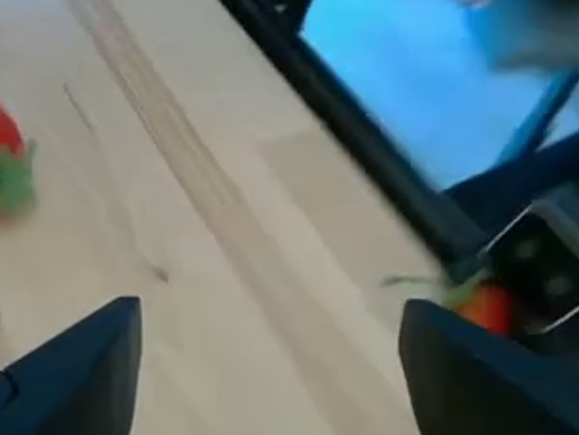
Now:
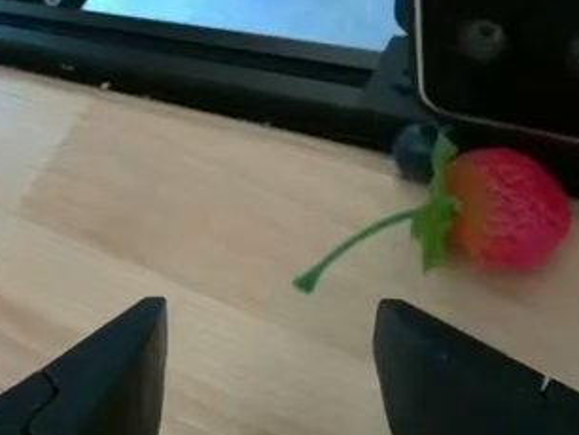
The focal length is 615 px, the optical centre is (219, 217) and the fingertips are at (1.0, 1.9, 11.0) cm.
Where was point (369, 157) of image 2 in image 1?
[437, 260]
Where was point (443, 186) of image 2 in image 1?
[471, 289]
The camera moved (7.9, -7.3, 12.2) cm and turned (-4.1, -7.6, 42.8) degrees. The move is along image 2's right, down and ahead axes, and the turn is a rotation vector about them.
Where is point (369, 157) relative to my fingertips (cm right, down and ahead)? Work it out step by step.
In image 1: (437, 260)
Lens distortion: small
Without the rotation = (437, 260) rotated by (4.1, 7.6, -42.8) degrees = (481, 21)
Shift in y = 21 - 157 = -136 px
Pixels from centre = 21 - 217 = -196 px
Depth = (focal length · move down - pixels from centre · move ahead) / shift = (615 · (-7.3) - (-196) · 12.2) / (-136) = (-4489.5 - (-2391.2)) / (-136) = -2098.3 / (-136) = 15.4 cm
Right of the camera = (x - centre x) · depth / focal length = (369 - 219) · 15.4 / 615 = 3.8 cm
Down from the camera = (y - centre y) · depth / focal length = (157 - 217) · 15.4 / 615 = -1.5 cm
From the fingertips = (right, down, depth) - fingertips = (3.8, -1.5, 15.4) - (1.0, 1.9, 11.0) = (2.8, -3.4, 4.4) cm
Would the fingertips close on that exact spot? no
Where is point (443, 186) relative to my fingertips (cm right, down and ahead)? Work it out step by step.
In image 1: (471, 289)
Lens distortion: small
Without the rotation = (471, 289) rotated by (4.1, 7.6, -42.8) degrees = (531, 18)
Shift in y = 18 - 186 = -168 px
Pixels from centre = 18 - 217 = -199 px
Depth = (focal length · move down - pixels from centre · move ahead) / shift = (615 · (-7.3) - (-199) · 12.2) / (-168) = (-4489.5 - (-2427.8)) / (-168) = -2061.7 / (-168) = 12.3 cm
Right of the camera = (x - centre x) · depth / focal length = (443 - 219) · 12.3 / 615 = 4.5 cm
Down from the camera = (y - centre y) · depth / focal length = (186 - 217) · 12.3 / 615 = -0.6 cm
From the fingertips = (right, down, depth) - fingertips = (4.5, -0.6, 12.3) - (1.0, 1.9, 11.0) = (3.5, -2.5, 1.3) cm
Would the fingertips close on that exact spot? no
